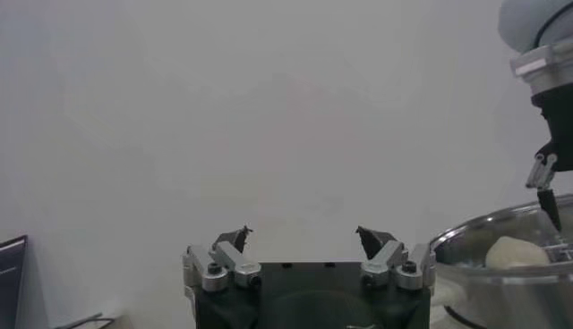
- Tell me by how much the spot at pixel (265,230) is farther from the camera than the steamer near (488,236). Give it in inches.
- 8.2in
- Going by depth from the camera, is the spot at pixel (455,291) the nearer one relative to the spot at pixel (148,117)?
- Yes
- How far away from the viewer does the spot at pixel (357,193) sit in inches?
- 27.4in
- How far does the spot at pixel (98,295) lie from the point of view of this shot in inches?
- 28.4in
- Estimate the distance from the camera to the spot at pixel (138,291). Give it in inches.
- 28.1in
- What's the distance to the spot at pixel (187,310) from the camera position in inches?
- 27.8in
- Not the pixel distance, the real one: how far is the spot at pixel (98,295) from the steamer near (488,236) in inches?
- 33.9in
